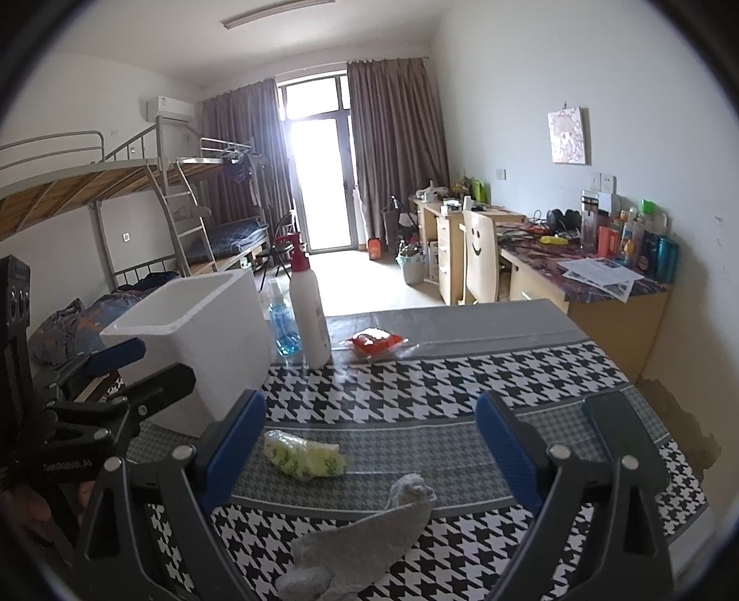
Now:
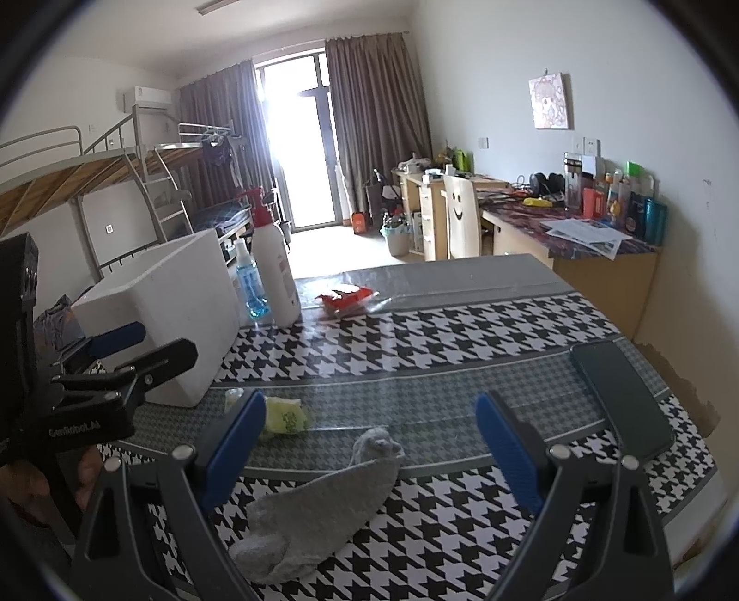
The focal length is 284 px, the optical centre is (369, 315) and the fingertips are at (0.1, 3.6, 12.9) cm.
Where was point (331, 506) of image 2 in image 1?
[371, 542]
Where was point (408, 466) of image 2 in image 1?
[439, 507]
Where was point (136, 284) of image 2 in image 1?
[177, 328]
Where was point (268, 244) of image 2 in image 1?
[305, 290]
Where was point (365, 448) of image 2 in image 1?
[403, 493]
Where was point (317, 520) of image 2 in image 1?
[359, 555]
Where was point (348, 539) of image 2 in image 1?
[386, 570]
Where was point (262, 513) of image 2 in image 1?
[306, 549]
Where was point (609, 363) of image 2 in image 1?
[617, 411]
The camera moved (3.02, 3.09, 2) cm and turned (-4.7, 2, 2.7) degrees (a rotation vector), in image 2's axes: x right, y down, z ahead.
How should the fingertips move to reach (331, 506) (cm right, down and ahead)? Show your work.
Match in image 1: (371, 542)
Lens distortion: too large to triangulate
Depth ~ 16.2 cm
Right of the camera ~ -2.6 cm
Down from the camera ~ 13.2 cm
From the fingertips = (right, down, depth) - fingertips = (-2.6, 13.2, 16.2) - (0.1, 3.6, 12.9) = (-2.7, 9.6, 3.3) cm
If I closed now, would that point be between the fingertips? no
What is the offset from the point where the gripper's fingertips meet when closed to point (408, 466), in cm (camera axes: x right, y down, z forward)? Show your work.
Match in image 1: (439, 507)
Lens distortion: too large to triangulate
Depth ~ 19.2 cm
Right of the camera ~ 3.0 cm
Down from the camera ~ 11.5 cm
From the fingertips = (right, down, depth) - fingertips = (3.0, 11.5, 19.2) - (0.1, 3.6, 12.9) = (2.9, 7.9, 6.3) cm
If I closed now, would that point be between the fingertips? no
